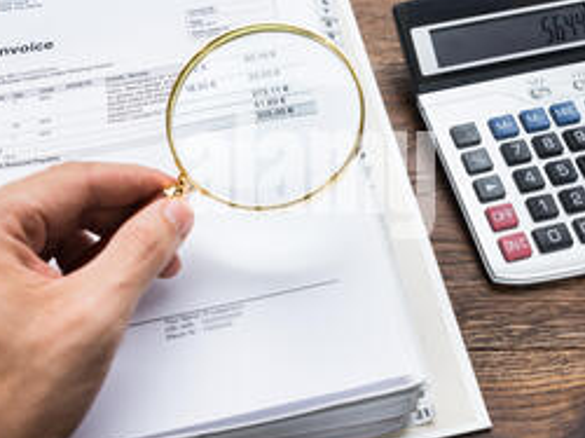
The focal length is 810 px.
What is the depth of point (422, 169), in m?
0.443
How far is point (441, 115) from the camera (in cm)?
44.4
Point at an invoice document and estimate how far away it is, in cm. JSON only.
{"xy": [111, 106], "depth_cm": 42.0}
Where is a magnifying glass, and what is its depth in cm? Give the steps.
Location: (265, 118)
Edges: (174, 160), (354, 73)
Apparent size = √((354 - 174)² + (160 - 73)²) = 200 px
Real size ≈ 9.8 cm
Depth = focal length × real size / apparent size = 810 × 9.8 / 200 = 39.7 cm
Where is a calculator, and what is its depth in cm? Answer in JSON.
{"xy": [544, 125], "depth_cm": 44.2}
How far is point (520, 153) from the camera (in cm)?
43.3
